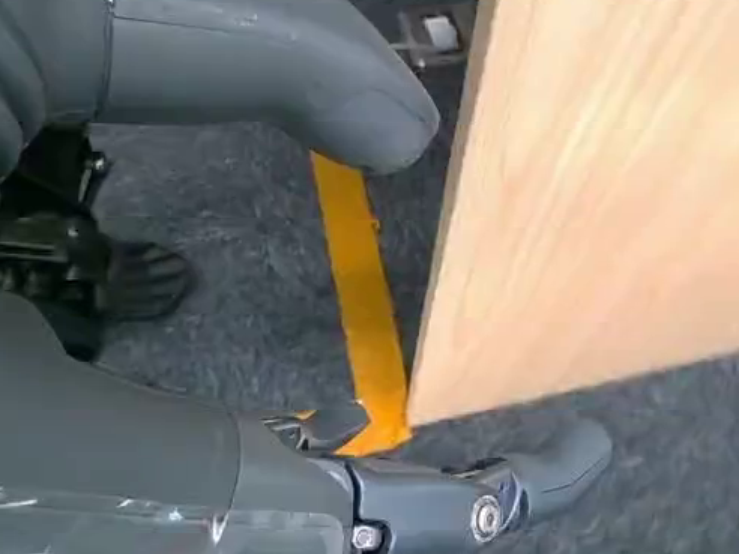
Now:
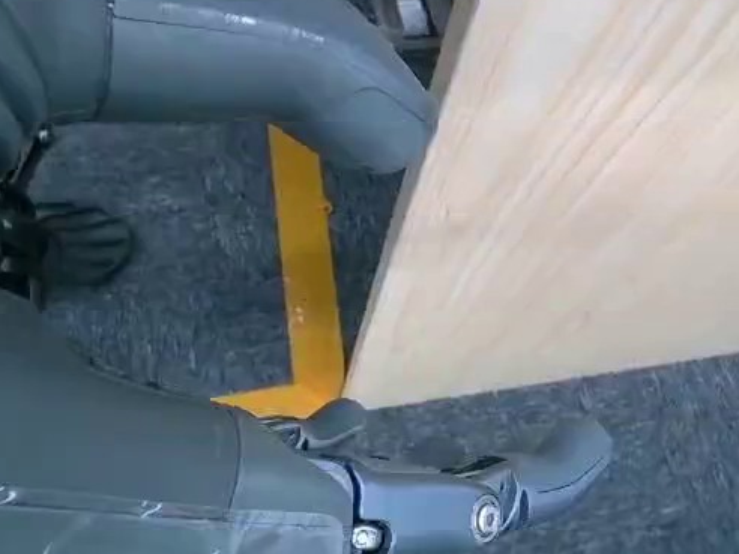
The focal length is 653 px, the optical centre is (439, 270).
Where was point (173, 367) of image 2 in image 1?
[237, 392]
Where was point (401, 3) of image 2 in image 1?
[429, 22]
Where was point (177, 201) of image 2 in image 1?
[229, 232]
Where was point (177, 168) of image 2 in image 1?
[227, 200]
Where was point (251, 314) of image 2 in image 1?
[310, 334]
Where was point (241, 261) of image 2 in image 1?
[295, 284]
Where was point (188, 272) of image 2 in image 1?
[245, 299]
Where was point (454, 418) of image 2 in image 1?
[522, 423]
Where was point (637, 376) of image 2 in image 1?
[708, 365]
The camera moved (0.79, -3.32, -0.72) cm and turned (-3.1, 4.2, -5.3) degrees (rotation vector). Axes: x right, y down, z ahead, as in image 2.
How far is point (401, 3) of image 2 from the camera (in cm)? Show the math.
In image 1: (429, 22)
Lens distortion: small
With the camera's turn undone = (429, 22) rotated by (3.1, -4.2, 5.3) degrees = (406, -22)
Disparity in y = -22 - 3 = -25 px
Pixels from centre = -22 - 270 = -292 px
Depth = (focal length · move down - pixels from centre · move ahead) / disparity = (653 · (-3.32) - (-292) · (-0.72)) / (-25) = (-2167.96 - 210.24) / (-25) = -2378.2 / (-25) = 95.1 cm
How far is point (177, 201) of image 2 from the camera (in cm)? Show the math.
In image 1: (229, 232)
Lens distortion: small
With the camera's turn undone = (229, 232) rotated by (3.1, -4.2, 5.3) degrees = (180, 173)
Disparity in y = 173 - 201 = -28 px
Pixels from centre = 173 - 270 = -97 px
Depth = (focal length · move down - pixels from centre · move ahead) / disparity = (653 · (-3.32) - (-97) · (-0.72)) / (-28) = (-2167.96 - 69.84) / (-28) = -2237.8 / (-28) = 79.9 cm
